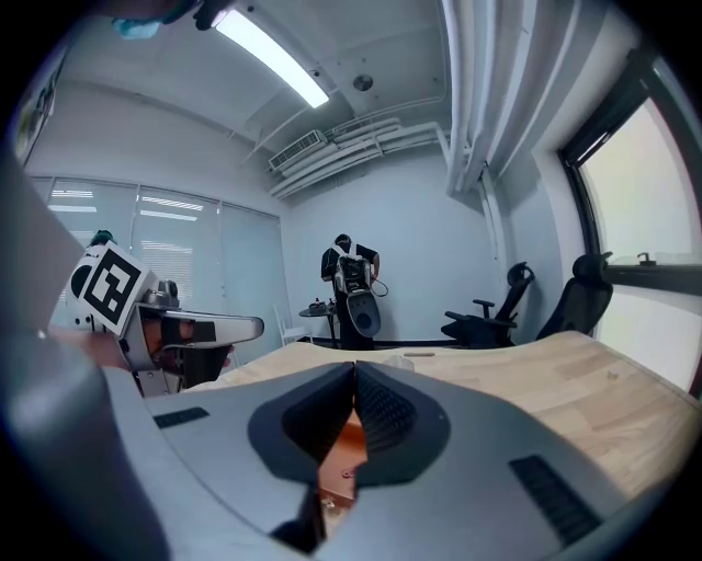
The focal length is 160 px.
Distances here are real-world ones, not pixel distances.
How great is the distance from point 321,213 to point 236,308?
1904 mm

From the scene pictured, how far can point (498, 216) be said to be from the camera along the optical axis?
120.8cm

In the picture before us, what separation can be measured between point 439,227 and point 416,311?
3.631ft

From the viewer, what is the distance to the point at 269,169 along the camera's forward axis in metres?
2.453

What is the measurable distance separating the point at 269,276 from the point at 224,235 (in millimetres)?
905

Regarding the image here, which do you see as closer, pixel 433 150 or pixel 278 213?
pixel 433 150

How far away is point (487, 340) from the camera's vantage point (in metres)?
1.031

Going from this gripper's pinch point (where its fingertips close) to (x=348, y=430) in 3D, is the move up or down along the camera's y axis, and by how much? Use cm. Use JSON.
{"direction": "down", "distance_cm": 23.2}

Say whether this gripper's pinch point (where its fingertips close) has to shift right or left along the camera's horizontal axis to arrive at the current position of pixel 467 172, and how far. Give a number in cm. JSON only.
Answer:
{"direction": "right", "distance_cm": 115.2}

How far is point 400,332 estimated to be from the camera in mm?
2143

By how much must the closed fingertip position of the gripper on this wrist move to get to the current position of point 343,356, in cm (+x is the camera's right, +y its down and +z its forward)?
(-3.7, 27.6, 56.0)

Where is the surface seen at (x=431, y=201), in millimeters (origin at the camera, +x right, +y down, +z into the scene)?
(986, -1000, 1897)

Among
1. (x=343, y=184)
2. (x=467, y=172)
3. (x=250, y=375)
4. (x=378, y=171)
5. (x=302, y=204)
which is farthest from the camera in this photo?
(x=302, y=204)

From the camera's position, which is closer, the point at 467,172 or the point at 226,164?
the point at 467,172

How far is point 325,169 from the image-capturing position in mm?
2117

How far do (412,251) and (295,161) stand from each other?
2.084 meters

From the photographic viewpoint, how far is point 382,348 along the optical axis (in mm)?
2139

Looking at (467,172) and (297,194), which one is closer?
(467,172)

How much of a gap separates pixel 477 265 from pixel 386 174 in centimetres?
171.8

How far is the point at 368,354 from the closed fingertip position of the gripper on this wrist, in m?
0.612

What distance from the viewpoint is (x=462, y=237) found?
1772 mm

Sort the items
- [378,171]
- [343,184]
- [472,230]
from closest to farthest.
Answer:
1. [472,230]
2. [378,171]
3. [343,184]

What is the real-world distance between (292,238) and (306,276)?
76.3 centimetres

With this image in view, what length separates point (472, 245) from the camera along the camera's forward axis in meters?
1.726

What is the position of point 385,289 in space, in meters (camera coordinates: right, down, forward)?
(0.418, 0.141, 2.194)

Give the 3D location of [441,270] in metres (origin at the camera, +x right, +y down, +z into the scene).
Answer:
(1.065, -0.113, 1.896)

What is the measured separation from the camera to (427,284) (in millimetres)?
1976
